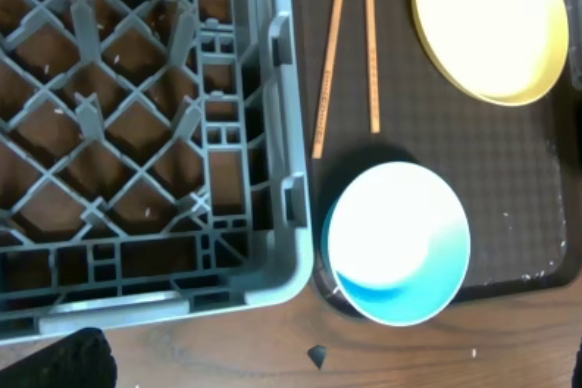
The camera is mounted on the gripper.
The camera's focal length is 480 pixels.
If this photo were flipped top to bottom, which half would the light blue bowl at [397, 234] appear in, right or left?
right

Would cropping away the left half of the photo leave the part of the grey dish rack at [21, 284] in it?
no

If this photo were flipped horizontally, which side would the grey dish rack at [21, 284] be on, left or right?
right

